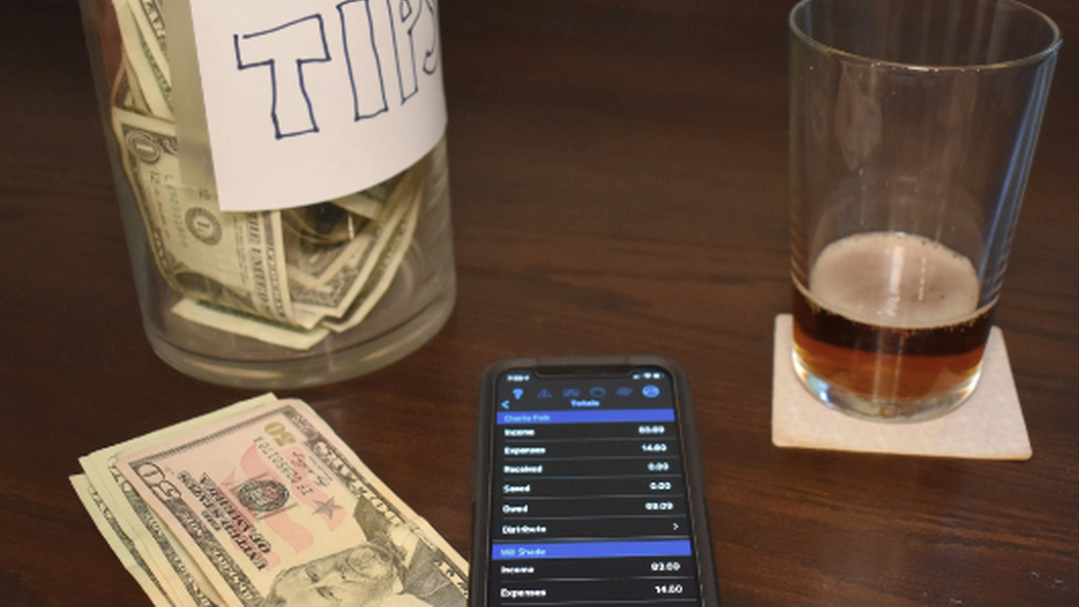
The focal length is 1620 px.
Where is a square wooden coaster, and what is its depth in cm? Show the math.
Position in the image: (919, 438)
Endpoints: (772, 406), (1023, 422)
Size in the image = √((1023 - 772)² + (422 - 406)²) = 252 px
Physical size ≈ 9.6 cm
Distance = focal length × physical size / size in the image = 1620 × 9.6 / 252 = 61.7 cm
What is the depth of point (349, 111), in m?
0.60
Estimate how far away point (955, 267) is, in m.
0.62
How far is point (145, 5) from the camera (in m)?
0.58
